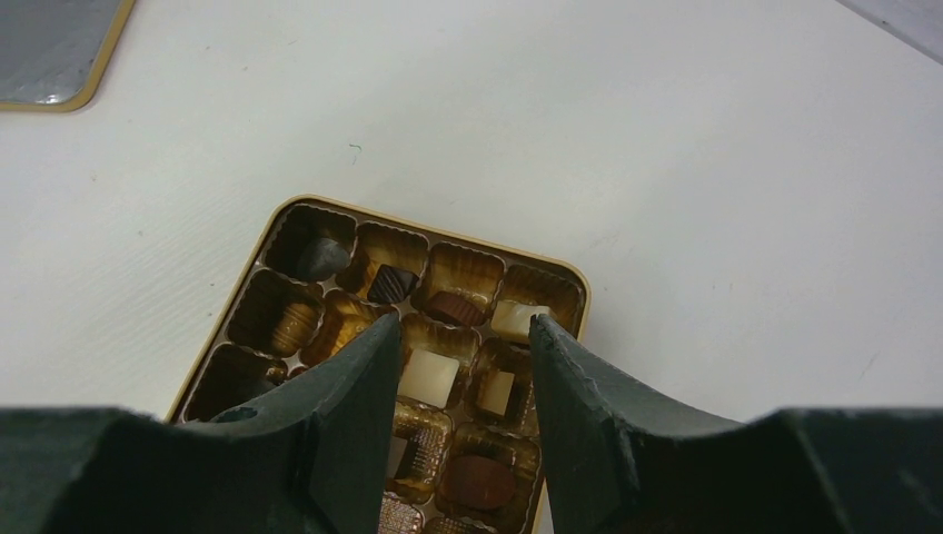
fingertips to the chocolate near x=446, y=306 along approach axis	72 millimetres
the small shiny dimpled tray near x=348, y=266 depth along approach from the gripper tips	87 millimetres
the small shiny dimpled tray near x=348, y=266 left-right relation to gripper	left
